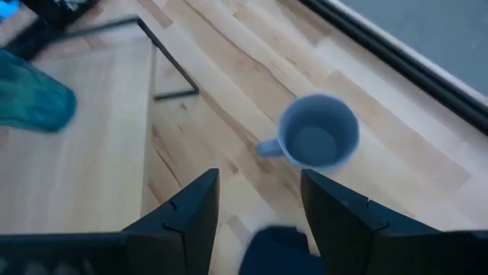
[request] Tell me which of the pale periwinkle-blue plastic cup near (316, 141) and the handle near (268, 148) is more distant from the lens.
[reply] Measured from the camera, the farther of the pale periwinkle-blue plastic cup near (316, 141) and the handle near (268, 148) is the pale periwinkle-blue plastic cup.
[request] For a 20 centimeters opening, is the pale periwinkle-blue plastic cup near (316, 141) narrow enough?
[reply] Yep.
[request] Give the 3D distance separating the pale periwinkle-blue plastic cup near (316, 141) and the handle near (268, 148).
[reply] Straight-line distance, the pale periwinkle-blue plastic cup near (316, 141) to the handle near (268, 148): 4 inches.
